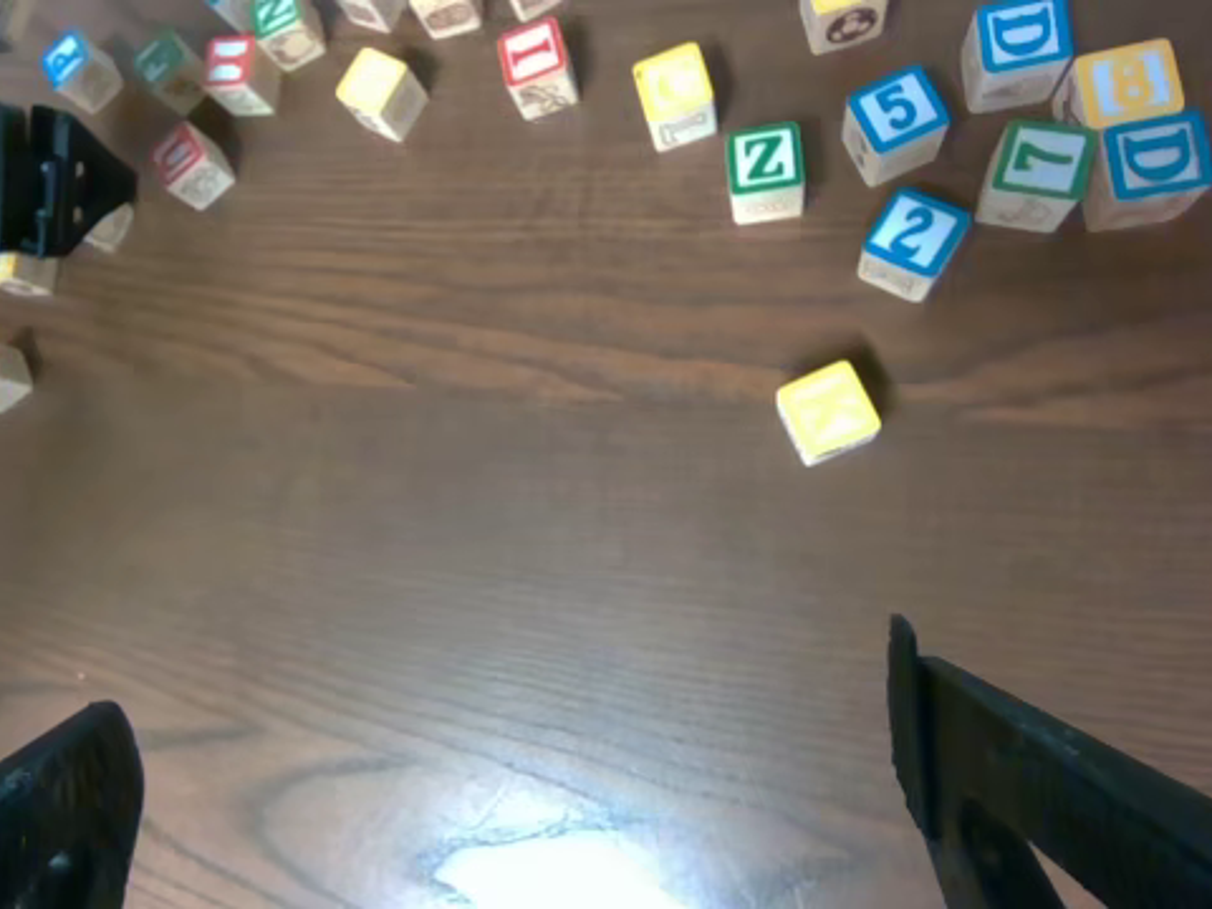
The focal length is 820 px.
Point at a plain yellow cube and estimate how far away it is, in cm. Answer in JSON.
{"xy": [826, 405], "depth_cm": 32.1}
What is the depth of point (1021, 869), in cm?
8.0
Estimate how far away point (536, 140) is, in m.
0.414
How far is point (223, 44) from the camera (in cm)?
44.6
